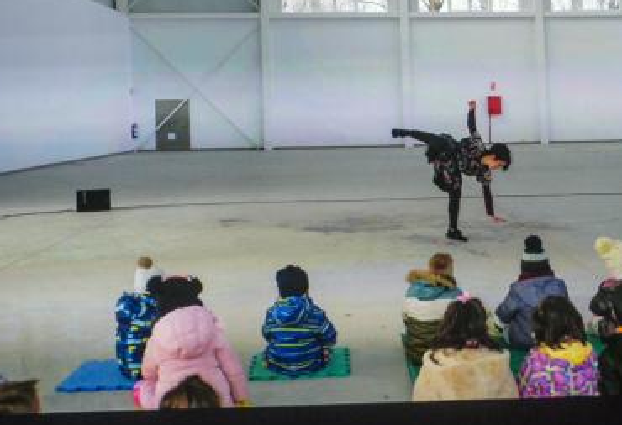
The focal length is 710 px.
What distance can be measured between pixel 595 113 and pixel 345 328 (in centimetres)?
1851

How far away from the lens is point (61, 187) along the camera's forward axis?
1236 centimetres

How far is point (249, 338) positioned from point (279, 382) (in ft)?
2.50

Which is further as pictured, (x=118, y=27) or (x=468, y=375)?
(x=118, y=27)

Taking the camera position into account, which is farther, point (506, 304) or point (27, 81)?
point (27, 81)

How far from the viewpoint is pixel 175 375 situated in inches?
101

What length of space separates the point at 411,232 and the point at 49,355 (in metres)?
4.17

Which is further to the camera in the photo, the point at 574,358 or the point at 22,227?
the point at 22,227

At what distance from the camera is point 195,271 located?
5855mm

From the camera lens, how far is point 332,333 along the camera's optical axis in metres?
3.50

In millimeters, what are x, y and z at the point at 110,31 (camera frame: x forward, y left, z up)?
(19365, 5545, 5012)

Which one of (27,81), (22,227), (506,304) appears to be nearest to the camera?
(506,304)

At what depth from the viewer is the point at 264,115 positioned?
20.8 m

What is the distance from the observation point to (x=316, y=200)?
9.79 m

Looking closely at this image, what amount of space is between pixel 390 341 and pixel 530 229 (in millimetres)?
3916

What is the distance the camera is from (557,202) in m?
9.10

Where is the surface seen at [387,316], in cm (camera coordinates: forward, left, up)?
(440, -47, -64)

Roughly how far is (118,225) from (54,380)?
4.80 m

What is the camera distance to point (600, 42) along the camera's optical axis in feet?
68.9

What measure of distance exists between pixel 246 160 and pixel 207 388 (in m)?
14.6

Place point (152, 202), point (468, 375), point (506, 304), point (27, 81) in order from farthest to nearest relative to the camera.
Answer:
point (27, 81)
point (152, 202)
point (506, 304)
point (468, 375)

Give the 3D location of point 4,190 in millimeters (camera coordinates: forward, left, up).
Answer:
(11729, 5016, 367)

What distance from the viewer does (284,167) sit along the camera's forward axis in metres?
15.0
